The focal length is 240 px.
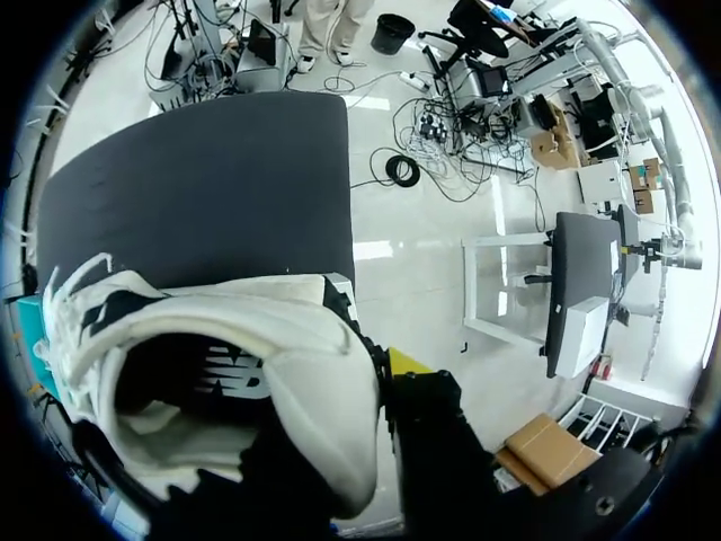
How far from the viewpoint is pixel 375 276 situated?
1266 millimetres

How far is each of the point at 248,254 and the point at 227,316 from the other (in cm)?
35.5

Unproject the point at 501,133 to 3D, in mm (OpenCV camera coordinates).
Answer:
(996, -963, 1326)

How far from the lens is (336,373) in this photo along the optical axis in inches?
2.82

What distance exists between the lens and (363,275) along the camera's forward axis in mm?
1249

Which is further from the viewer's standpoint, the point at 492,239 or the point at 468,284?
the point at 468,284

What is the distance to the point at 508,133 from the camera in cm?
133.2

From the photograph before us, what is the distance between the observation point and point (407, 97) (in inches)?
50.09

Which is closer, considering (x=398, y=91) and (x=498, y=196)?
(x=398, y=91)

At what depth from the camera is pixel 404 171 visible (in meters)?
1.285

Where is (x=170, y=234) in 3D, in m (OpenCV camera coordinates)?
(-0.376, -0.059, 0.342)

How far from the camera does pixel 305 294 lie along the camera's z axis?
0.128 metres

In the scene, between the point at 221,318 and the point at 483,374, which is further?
the point at 483,374

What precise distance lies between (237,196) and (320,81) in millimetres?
1254

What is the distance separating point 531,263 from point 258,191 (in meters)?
1.973

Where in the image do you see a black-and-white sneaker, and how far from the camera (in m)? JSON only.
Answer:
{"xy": [225, 327], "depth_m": 0.072}

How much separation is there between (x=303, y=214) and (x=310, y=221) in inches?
0.70

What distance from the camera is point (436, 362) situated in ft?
4.591
